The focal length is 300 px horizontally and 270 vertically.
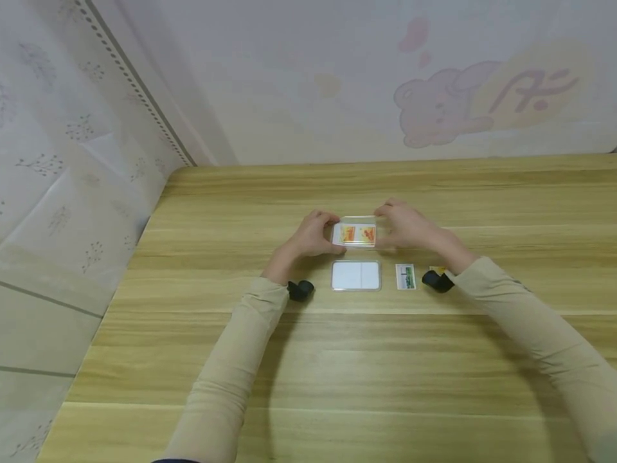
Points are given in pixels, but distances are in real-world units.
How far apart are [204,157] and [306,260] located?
34.2 centimetres

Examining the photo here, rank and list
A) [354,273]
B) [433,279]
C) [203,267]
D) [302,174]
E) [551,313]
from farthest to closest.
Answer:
1. [302,174]
2. [203,267]
3. [354,273]
4. [433,279]
5. [551,313]

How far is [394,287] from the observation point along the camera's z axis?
474mm

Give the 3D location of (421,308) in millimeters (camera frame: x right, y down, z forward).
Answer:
(175, 133, 448)

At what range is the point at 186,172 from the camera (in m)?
0.687

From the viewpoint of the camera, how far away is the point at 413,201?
0.559 m

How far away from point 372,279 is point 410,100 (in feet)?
1.076

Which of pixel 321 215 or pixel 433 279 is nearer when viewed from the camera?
pixel 433 279

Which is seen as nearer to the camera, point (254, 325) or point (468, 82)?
point (254, 325)

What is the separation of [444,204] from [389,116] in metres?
0.207

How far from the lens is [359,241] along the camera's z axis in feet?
1.722

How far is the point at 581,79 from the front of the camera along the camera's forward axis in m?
0.424

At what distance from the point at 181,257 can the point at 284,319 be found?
0.772 feet

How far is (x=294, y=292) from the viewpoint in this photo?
1.529ft

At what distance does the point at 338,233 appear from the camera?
1.771 ft

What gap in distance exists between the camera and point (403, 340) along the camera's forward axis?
1.398 feet

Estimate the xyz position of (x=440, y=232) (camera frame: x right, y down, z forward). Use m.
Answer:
(0.179, 0.001, 0.389)

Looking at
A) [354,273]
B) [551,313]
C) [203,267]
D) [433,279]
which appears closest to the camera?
[551,313]

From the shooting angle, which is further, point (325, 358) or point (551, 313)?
point (325, 358)

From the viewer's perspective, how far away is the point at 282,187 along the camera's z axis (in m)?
0.620

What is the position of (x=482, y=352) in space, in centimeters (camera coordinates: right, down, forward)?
(24.8, 19.1, 40.1)

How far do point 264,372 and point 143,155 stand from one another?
0.470m

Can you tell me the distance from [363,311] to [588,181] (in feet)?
1.638
